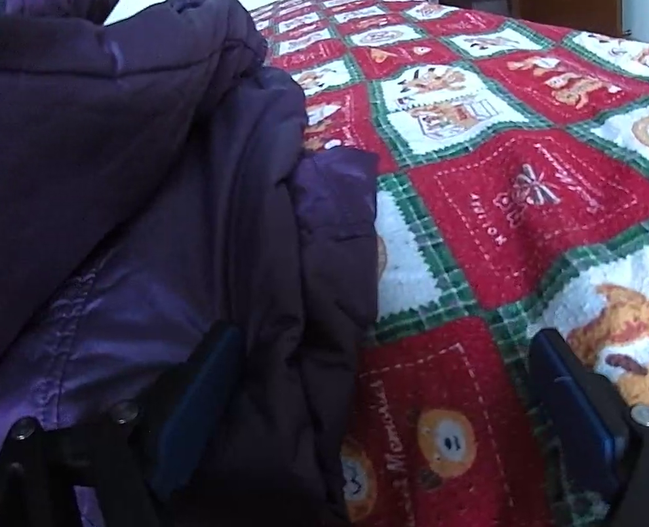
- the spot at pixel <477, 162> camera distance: 19.4 centimetres.
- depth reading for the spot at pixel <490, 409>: 11.1 centimetres.
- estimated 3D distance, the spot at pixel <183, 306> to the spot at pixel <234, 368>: 3.2 centimetres.
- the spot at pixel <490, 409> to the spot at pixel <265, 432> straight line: 6.7 centimetres.
